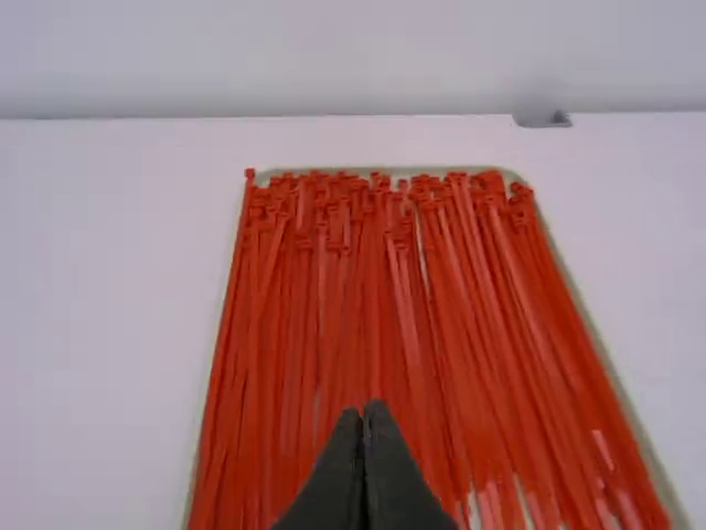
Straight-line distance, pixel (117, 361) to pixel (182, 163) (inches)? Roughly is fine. ~9 inches
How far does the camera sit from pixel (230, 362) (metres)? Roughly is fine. ~0.28 metres
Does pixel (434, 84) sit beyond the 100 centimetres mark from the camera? no
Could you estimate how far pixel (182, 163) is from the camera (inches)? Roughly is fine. ~17 inches
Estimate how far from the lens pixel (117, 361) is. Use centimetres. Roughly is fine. ~28 centimetres
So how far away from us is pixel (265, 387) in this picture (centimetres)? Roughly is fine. ~27 centimetres
